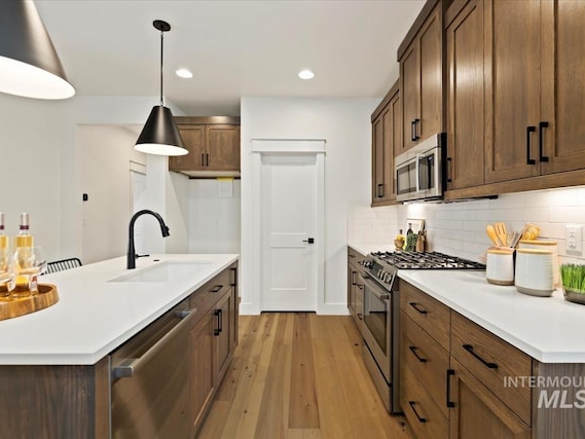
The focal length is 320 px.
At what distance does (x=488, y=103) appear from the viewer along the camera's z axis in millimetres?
1476

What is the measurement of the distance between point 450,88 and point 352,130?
7.26ft

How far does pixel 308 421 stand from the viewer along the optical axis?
1.96 m

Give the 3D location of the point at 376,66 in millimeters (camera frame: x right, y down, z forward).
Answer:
(852, -1544, 3165)

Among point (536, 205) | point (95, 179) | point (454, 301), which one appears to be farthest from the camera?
point (95, 179)

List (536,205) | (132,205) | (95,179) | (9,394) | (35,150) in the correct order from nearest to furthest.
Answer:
1. (9,394)
2. (536,205)
3. (35,150)
4. (95,179)
5. (132,205)

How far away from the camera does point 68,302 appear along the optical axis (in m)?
1.28

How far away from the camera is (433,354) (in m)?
1.45

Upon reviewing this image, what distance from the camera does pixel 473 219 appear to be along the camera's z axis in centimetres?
222

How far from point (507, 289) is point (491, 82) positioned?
3.15ft

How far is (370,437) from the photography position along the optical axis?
180 centimetres

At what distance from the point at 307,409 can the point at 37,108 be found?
432 cm

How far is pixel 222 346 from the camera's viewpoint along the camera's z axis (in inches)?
88.6

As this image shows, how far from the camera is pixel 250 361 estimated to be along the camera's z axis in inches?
109

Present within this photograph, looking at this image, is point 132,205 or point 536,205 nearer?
point 536,205

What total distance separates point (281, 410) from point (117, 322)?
145 cm

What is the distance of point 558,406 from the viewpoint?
0.79 m

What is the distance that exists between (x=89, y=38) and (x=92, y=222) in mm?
2558

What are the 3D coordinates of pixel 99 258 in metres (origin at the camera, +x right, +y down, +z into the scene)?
(-2.79, 0.57, 4.66)

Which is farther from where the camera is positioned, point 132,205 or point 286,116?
point 132,205

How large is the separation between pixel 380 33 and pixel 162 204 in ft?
10.4

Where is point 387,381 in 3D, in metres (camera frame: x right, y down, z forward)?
(0.61, 1.04, 2.01)

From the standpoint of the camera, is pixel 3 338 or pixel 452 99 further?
pixel 452 99
